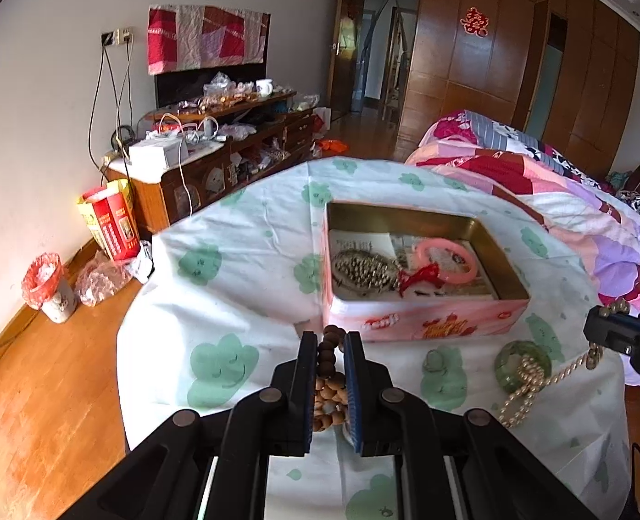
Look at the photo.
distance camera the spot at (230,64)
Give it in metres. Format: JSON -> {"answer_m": 1.294}
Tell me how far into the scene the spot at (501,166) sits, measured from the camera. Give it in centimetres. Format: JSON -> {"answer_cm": 75.1}
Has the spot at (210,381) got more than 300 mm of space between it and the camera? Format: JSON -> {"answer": false}
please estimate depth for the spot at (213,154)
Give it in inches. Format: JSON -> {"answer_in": 43.8}
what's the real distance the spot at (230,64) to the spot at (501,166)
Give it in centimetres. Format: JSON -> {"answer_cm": 149.1}
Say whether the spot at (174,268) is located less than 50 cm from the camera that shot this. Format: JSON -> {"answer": true}
